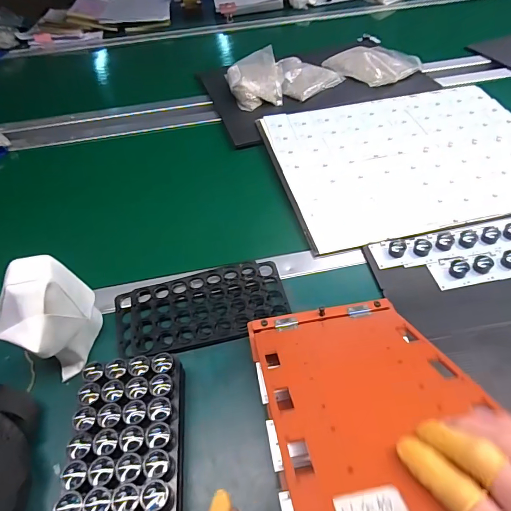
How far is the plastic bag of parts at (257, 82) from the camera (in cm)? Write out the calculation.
Edges: (257, 50), (278, 105)
True size ≈ 13.2 cm
Apparent size = sqrt((278 - 257)^2 + (105 - 50)^2) = 59 px
Focal length ≈ 380 px
Distance = focal length * true size / apparent size = 380 * 13.2 / 59 = 85.0 cm
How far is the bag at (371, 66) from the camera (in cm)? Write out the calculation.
Edges: (322, 63), (421, 68)
True size ≈ 23.6 cm
Apparent size = sqrt((421 - 322)^2 + (68 - 63)^2) = 99 px
Distance = focal length * true size / apparent size = 380 * 23.6 / 99 = 90.6 cm
